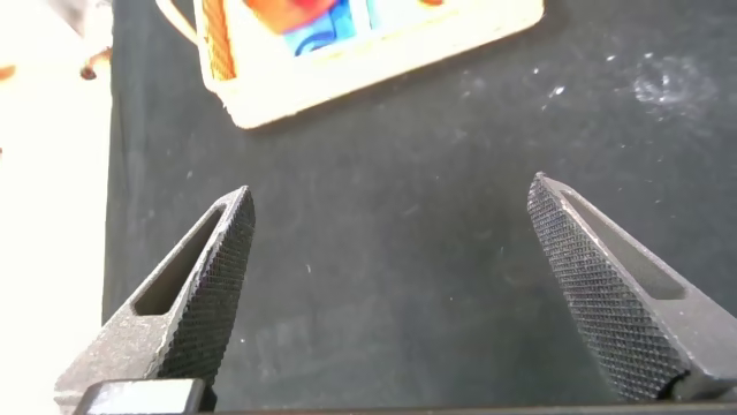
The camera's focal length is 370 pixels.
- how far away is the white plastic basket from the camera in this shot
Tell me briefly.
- Close to 393 mm.
